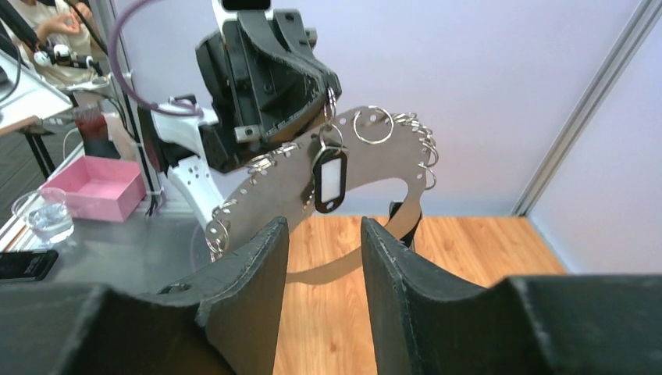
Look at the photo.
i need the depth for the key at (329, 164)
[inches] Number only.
7.2

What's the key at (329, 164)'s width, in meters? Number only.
0.019

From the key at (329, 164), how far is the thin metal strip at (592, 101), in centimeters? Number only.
86.5

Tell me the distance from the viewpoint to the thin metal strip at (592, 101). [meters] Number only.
0.768

